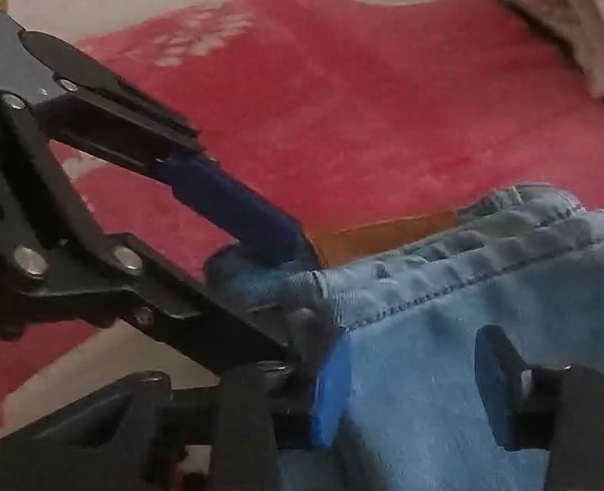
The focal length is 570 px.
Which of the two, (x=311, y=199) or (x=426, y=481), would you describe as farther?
(x=311, y=199)

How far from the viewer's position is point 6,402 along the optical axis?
9.59 inches

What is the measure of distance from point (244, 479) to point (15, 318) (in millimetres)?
64

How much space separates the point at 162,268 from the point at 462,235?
125 millimetres

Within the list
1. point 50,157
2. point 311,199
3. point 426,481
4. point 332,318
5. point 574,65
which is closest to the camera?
point 50,157

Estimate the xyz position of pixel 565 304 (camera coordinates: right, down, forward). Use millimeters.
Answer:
(96, 23, 195)

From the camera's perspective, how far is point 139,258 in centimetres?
12.8

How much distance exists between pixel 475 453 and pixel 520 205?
0.321 feet

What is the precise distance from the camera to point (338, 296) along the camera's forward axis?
19.7cm

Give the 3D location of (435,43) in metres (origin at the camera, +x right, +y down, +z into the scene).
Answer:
(0.085, -0.133, 0.355)

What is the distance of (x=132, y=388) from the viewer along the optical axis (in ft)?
0.306

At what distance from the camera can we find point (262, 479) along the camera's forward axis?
0.216 ft

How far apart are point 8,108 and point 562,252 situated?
0.623ft

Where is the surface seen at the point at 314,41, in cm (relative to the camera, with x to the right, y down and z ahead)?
(0.5, -13.5, 36.7)

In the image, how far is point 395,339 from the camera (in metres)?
0.191

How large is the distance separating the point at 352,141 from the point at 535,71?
0.439 feet

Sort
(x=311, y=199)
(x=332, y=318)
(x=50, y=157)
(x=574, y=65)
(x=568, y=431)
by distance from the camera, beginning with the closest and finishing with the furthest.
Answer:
(x=568, y=431), (x=50, y=157), (x=332, y=318), (x=311, y=199), (x=574, y=65)

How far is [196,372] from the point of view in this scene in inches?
9.45

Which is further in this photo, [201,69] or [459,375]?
[201,69]

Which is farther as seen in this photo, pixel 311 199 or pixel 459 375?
pixel 311 199

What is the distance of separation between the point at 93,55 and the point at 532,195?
0.323 m

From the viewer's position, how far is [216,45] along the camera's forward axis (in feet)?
1.230

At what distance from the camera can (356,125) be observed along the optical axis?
316mm
